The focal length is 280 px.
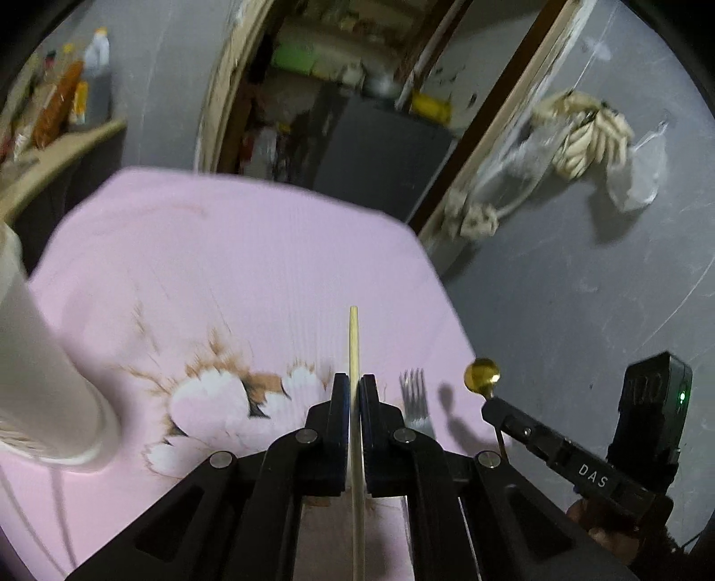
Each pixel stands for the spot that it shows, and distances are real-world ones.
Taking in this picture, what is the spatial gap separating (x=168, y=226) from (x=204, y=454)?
201 mm

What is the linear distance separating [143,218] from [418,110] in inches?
45.95

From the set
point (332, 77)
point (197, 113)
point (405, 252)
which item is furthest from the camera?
point (332, 77)

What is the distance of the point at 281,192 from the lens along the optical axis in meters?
0.324

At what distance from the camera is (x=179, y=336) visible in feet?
0.535

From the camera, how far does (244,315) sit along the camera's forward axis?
7.82 inches

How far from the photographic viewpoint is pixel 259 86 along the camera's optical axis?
3.591 feet

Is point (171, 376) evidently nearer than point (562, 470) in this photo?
No

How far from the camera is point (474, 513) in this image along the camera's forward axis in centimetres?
5.2

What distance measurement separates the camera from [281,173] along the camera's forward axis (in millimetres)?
1455

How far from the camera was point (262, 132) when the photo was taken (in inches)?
48.15

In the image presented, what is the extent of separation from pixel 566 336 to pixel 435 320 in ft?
1.553

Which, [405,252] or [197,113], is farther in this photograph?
[197,113]

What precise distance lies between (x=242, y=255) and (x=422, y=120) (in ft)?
3.370

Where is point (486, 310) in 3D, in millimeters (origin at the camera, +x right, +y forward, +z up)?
(404, 768, 4)

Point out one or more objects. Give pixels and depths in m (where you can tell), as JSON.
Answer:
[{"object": "pink flowered cloth", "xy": [250, 277], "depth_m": 0.223}, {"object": "white cylindrical holder", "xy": [40, 371]}, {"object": "grey wall", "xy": [581, 277], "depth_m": 0.485}, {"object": "silver fork", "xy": [416, 400], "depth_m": 0.218}, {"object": "wooden chopstick", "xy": [354, 340]}]

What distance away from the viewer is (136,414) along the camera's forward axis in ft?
0.397

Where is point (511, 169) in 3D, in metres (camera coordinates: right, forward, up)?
(0.390, 0.531, 0.351)
